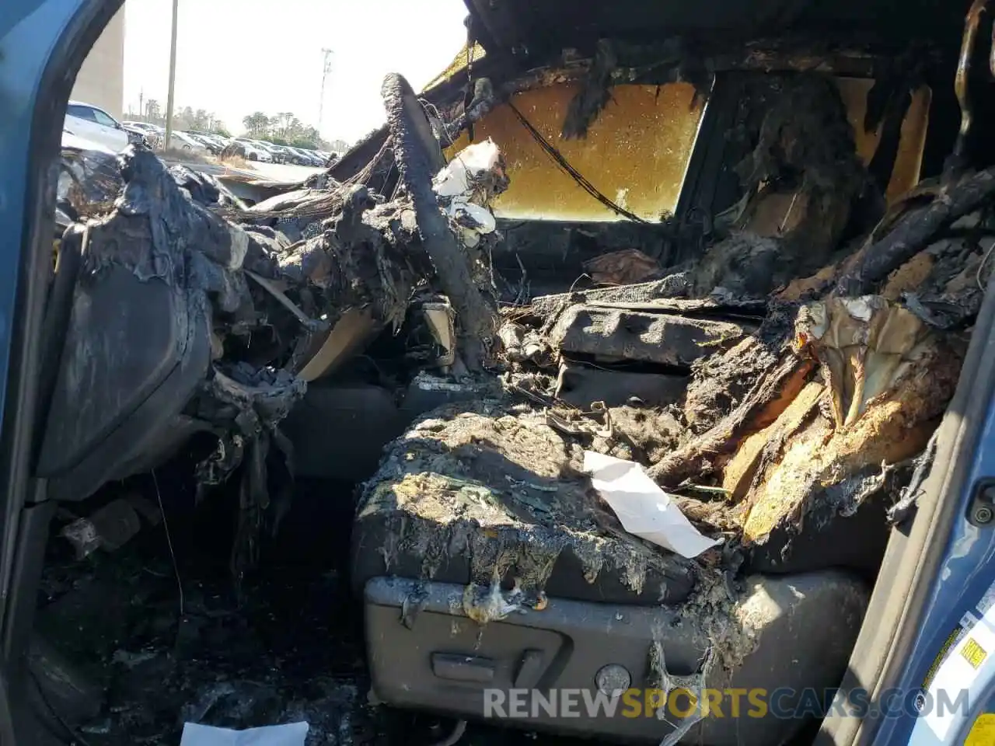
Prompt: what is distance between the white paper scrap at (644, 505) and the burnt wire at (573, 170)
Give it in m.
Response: 1.53

